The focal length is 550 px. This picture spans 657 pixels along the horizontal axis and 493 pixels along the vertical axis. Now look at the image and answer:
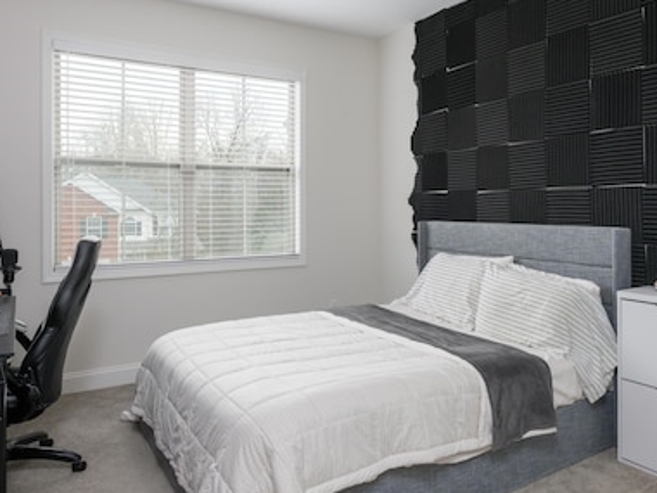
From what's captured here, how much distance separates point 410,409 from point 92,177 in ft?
9.23

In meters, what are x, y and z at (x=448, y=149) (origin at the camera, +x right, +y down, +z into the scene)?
(0.93, -0.75, 4.13)

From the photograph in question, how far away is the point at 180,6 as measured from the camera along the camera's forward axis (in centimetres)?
400

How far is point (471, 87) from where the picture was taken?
3.90 metres

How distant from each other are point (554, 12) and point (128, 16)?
286 cm

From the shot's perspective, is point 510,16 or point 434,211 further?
point 434,211

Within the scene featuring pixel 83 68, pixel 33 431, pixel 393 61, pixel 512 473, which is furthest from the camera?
pixel 393 61

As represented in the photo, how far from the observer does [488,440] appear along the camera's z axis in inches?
90.4

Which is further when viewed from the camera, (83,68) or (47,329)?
(83,68)

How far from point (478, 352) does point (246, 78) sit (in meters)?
2.87

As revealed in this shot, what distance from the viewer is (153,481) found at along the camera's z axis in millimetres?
2656

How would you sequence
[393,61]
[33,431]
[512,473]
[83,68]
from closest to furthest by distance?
[512,473], [33,431], [83,68], [393,61]

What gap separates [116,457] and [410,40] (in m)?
3.61

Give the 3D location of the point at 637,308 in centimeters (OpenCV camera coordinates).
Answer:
(148, 29, 258)

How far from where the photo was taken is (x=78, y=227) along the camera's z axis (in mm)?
3866

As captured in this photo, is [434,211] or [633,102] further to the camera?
[434,211]

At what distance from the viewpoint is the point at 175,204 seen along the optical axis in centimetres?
414

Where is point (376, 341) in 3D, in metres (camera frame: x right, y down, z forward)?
(0.24, 0.46, 2.75)

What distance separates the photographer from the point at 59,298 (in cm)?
268

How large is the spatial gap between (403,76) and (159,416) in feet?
10.7

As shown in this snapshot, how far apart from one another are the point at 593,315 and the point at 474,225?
118cm

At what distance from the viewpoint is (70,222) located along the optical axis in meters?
3.84

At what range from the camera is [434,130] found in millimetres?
4266
